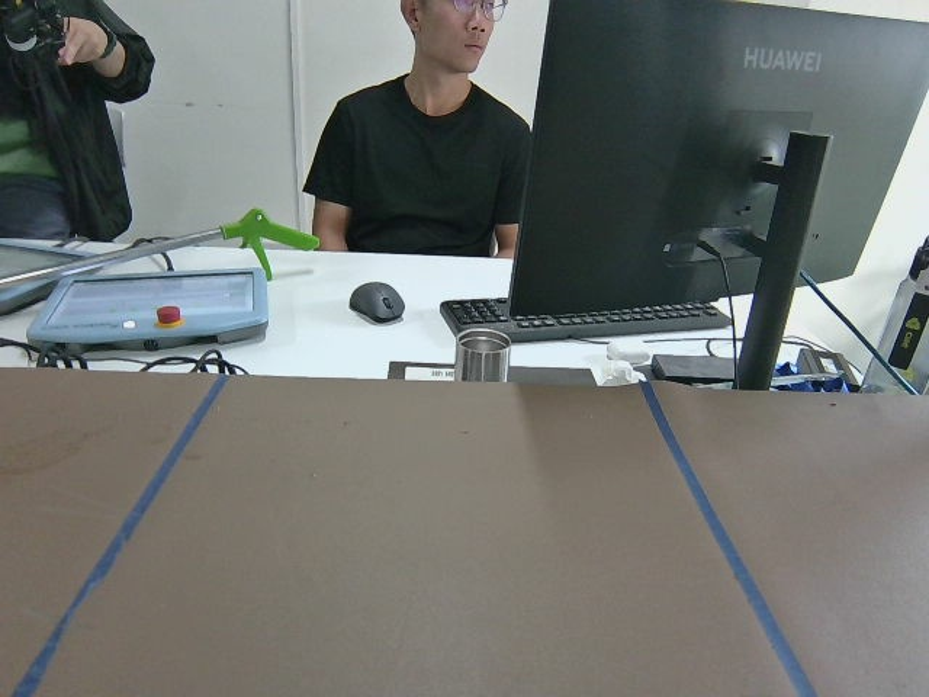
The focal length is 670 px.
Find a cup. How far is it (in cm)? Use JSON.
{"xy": [482, 349], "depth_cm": 67.7}
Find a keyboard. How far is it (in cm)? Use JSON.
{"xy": [462, 315], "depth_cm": 100.3}
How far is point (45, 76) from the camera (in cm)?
142.4
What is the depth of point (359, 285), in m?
1.139
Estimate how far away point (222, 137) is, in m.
2.368
